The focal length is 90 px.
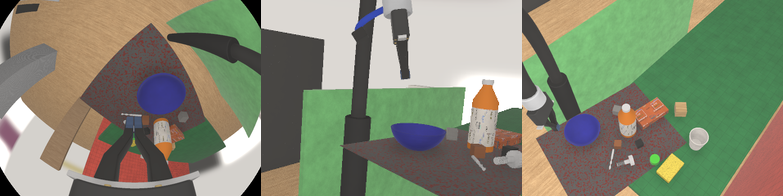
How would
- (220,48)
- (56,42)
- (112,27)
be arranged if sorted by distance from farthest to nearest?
(56,42) → (112,27) → (220,48)

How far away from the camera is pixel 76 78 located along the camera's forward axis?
4.122 feet

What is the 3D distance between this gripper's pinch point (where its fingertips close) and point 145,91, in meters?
0.170

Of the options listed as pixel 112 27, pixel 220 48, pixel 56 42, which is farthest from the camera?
pixel 56 42

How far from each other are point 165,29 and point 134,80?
887mm

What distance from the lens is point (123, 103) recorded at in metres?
0.338

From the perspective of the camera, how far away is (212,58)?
0.511m

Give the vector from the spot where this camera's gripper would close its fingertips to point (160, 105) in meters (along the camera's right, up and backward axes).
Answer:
(0.096, 0.009, -0.171)

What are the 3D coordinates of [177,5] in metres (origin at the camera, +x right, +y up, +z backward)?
(0.499, 0.979, -0.517)

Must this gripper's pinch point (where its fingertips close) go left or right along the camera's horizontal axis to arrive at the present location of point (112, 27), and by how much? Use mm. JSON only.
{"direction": "left", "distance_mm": 200}

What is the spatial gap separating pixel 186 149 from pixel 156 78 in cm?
67.5

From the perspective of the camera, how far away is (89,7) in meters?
0.614

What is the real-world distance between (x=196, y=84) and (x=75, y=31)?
1.778m

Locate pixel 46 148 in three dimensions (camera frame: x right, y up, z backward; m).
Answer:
(-1.025, -0.608, -0.656)

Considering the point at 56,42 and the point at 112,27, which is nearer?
the point at 112,27

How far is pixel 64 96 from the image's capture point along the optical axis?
1.541m

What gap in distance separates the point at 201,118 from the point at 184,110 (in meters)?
0.135

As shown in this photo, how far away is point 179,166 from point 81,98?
1386mm

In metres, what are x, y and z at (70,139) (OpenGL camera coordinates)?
(-0.793, -0.551, -0.940)

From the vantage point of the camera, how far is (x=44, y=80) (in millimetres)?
1366

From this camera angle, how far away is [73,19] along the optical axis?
698 mm

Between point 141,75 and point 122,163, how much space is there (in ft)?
2.319

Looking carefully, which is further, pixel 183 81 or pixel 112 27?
pixel 112 27

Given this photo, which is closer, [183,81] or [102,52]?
[183,81]

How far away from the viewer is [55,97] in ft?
5.295

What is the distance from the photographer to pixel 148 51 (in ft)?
0.710
